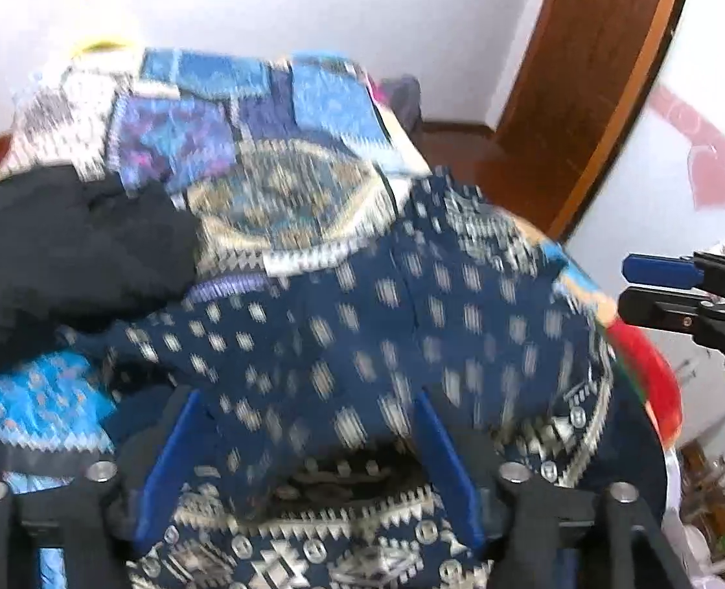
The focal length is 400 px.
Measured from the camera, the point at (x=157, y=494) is 6.9 centimeters away.
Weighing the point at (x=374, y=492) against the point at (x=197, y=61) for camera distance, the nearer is the point at (x=374, y=492).
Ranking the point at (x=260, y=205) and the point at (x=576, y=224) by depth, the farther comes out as the point at (x=576, y=224).
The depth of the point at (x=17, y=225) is 28.9 centimeters.
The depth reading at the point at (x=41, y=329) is 26.3 centimeters.
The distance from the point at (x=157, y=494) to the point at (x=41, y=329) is 30.6 centimeters.
